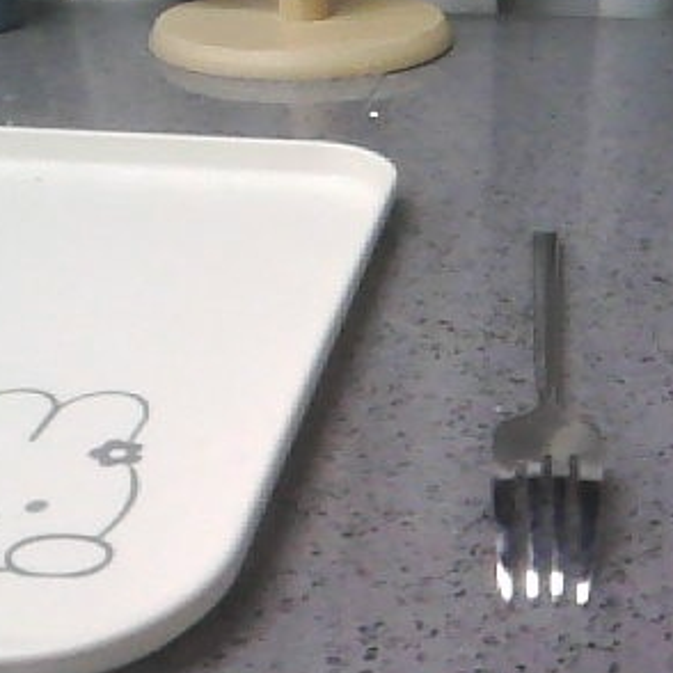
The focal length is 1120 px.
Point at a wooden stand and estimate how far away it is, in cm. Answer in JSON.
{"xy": [301, 33], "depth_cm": 54.4}
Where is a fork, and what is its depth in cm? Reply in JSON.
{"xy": [545, 447], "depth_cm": 24.4}
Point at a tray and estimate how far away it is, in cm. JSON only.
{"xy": [51, 342], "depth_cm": 29.9}
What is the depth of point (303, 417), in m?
0.272
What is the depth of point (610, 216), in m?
0.386
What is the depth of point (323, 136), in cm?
45.4
